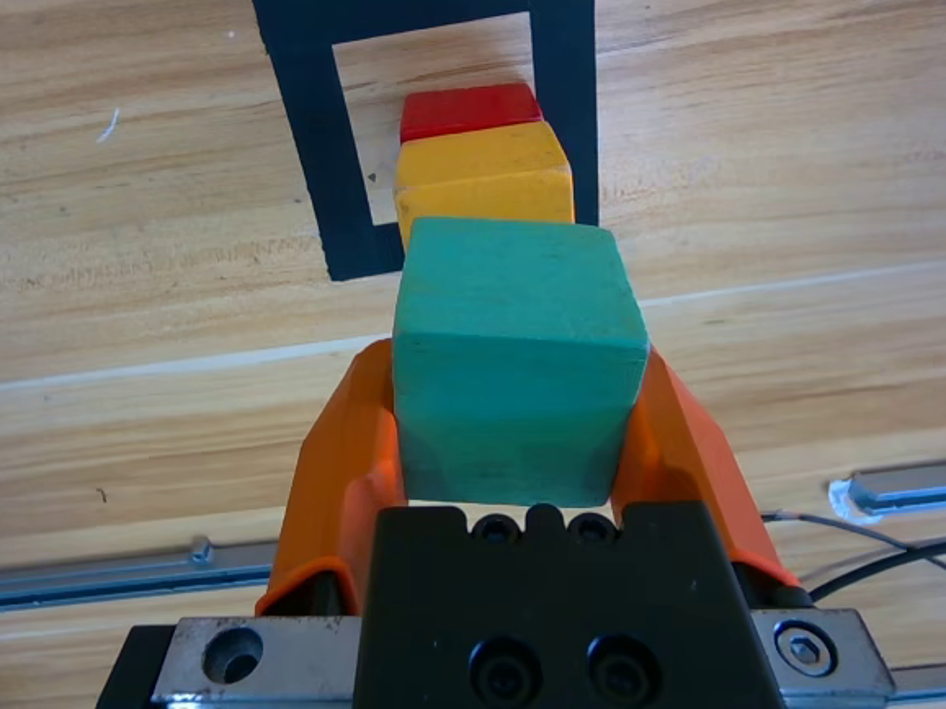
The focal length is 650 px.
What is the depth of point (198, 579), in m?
0.32
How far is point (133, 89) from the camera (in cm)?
20.6
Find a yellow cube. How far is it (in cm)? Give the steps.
Location: (504, 170)
Edges: (396, 196), (569, 168)
Size in the image = √((569 - 396)² + (196 - 168)²) = 175 px
Actual size ≈ 3.9 cm
Depth = focal length × actual size / size in the image = 650 × 3.9 / 175 = 14.5 cm
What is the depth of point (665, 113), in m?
0.21
